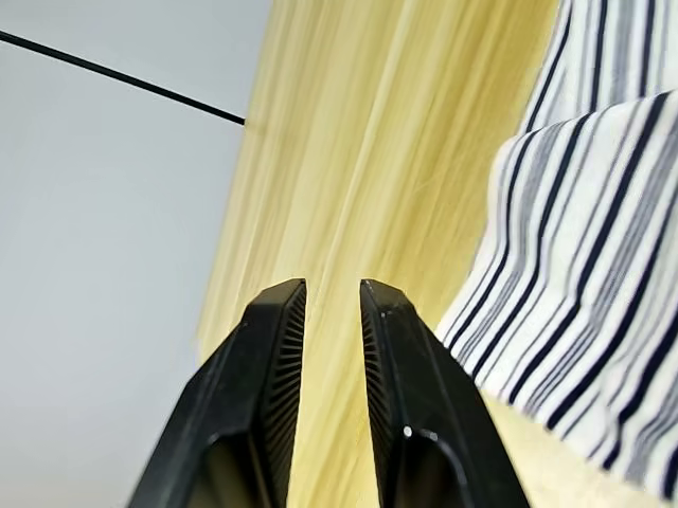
**Estimate how far from the lens pixel (518, 173) is. Roughly is fine. Write numbers in words.**
Fifteen centimetres.

**Estimate how far from the lens pixel (659, 490) is. Roughly is fine. Write numbers in words.**
Nine centimetres.

**Estimate how far from the lens pixel (551, 323) is. Roughly is fine. Write numbers in words.**
Thirteen centimetres.

**Estimate how far from the lens pixel (420, 231) is. Roughly is fine. Write numbers in words.**
Twenty-one centimetres.

**Estimate how far from the lens pixel (618, 270) is. Roughly is fine. Write numbers in words.**
Eleven centimetres.

**Estimate how far from the lens pixel (624, 325) is. Roughly is fine. Write numbers in words.**
Eleven centimetres.

**How far away does pixel (280, 301) sit from the point where this was shot? Roughly is fine. Write numbers in words.**
Eight centimetres.

